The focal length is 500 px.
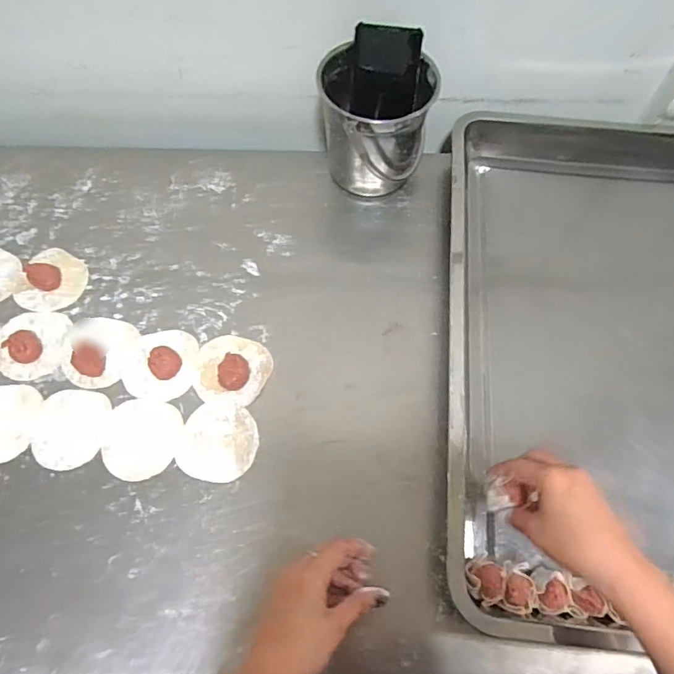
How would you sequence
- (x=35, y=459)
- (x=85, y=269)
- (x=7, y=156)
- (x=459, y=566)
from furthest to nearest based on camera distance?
(x=7, y=156) > (x=85, y=269) > (x=35, y=459) > (x=459, y=566)

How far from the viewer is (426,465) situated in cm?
51.6

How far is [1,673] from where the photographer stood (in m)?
0.425

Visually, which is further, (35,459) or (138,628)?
(35,459)

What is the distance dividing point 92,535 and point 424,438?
342mm

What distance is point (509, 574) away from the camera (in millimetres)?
433

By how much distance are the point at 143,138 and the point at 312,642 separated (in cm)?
79.8

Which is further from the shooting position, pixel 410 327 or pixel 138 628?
pixel 410 327

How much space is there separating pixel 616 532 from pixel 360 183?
0.482 meters

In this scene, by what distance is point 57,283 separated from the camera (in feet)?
1.902

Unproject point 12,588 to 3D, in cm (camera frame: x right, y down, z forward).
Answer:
(-30.1, 23.4, 45.9)

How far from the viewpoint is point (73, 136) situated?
2.706 ft

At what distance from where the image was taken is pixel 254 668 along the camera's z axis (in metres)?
0.356

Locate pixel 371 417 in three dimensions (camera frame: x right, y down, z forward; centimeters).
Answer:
(3.7, 8.6, 53.1)

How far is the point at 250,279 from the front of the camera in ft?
1.947

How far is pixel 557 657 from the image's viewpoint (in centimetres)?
44.5

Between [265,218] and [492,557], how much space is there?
457 mm

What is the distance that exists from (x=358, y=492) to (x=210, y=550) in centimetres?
15.2

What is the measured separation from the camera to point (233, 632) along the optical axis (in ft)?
1.440

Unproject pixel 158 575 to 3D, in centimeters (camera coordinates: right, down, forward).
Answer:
(-16.6, 22.2, 46.1)

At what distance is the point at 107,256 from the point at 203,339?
0.170 metres

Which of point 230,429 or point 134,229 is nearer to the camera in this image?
point 230,429

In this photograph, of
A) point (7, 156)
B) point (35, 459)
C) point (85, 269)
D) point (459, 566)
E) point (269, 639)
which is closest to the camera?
point (269, 639)
